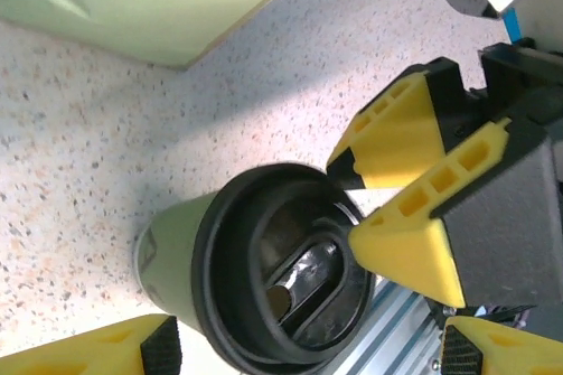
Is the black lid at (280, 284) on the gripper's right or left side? Left!
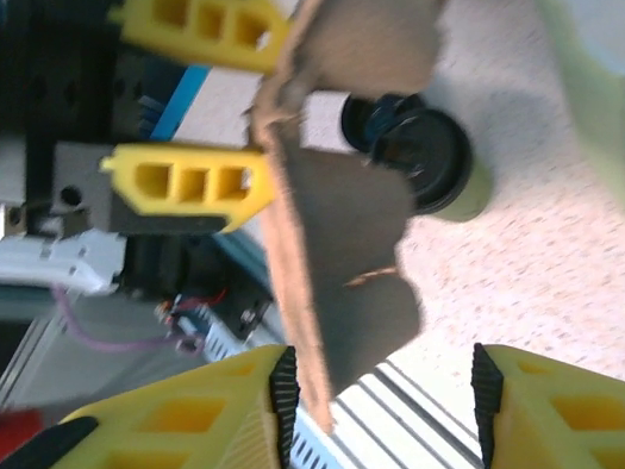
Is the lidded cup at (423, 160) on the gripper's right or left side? Right!
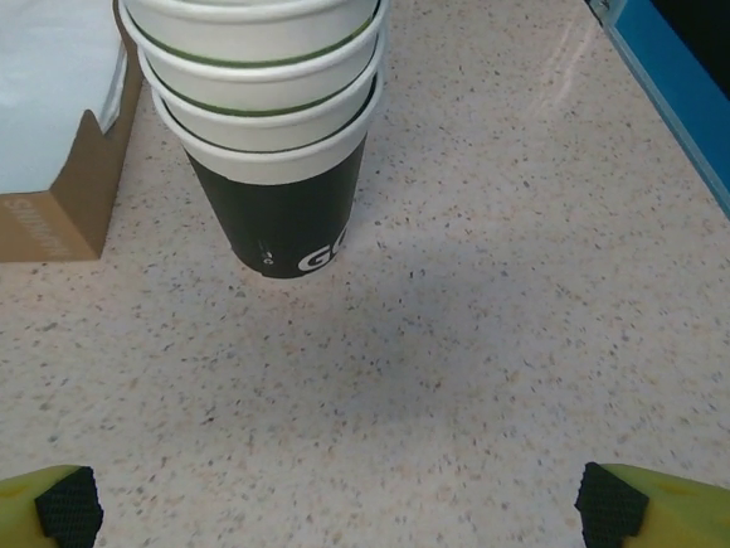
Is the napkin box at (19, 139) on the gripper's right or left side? Left!
